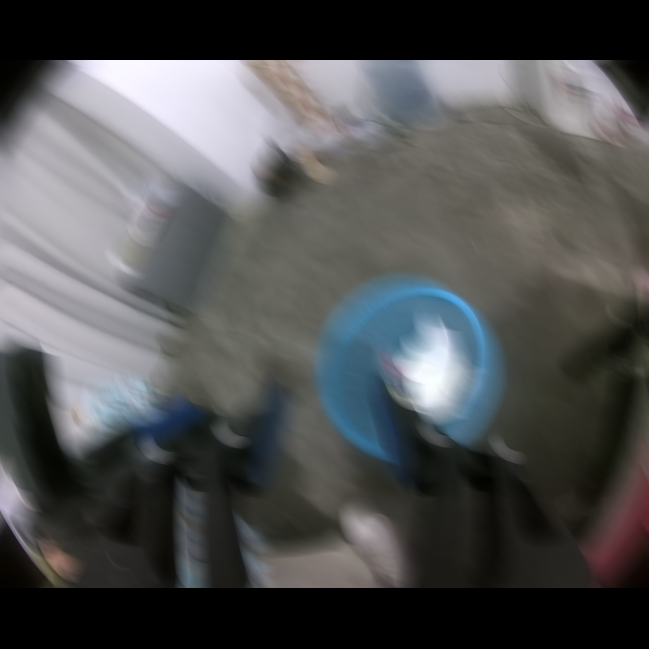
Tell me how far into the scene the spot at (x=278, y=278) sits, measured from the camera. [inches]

It's 34.7 in away.

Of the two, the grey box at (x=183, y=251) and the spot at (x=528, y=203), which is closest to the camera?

Closer: the spot at (x=528, y=203)

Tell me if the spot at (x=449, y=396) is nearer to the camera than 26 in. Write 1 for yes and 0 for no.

1

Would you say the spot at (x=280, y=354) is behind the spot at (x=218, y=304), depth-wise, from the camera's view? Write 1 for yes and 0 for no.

0

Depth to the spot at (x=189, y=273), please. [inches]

Estimated at 41.5 in.

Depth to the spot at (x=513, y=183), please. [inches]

The depth is 20.6 in.

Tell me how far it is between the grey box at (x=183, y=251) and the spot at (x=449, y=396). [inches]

roughly 47.2 in

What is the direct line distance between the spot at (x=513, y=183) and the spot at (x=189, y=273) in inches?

Roughly 53.9 in in a straight line.

